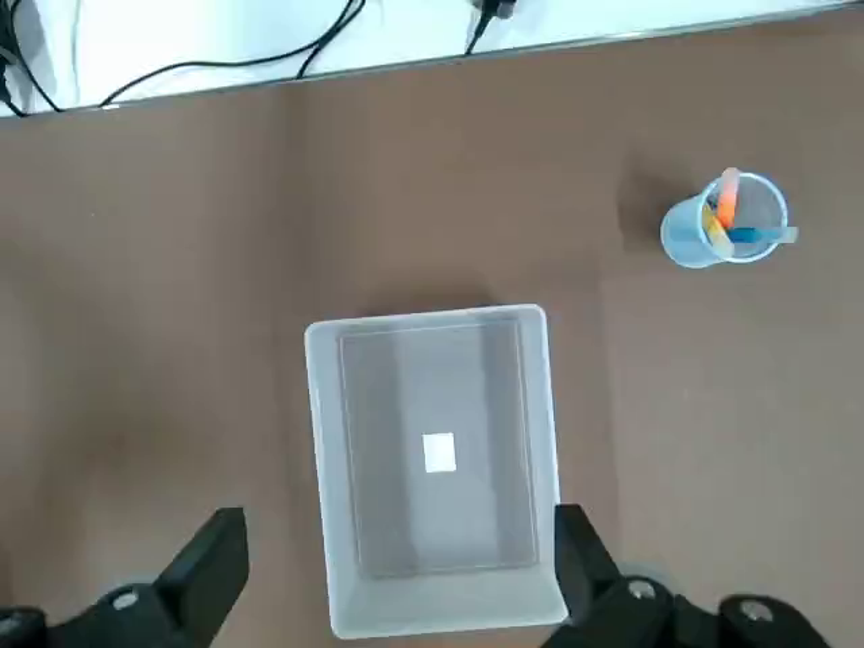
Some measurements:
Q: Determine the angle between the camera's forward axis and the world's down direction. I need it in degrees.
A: 2°
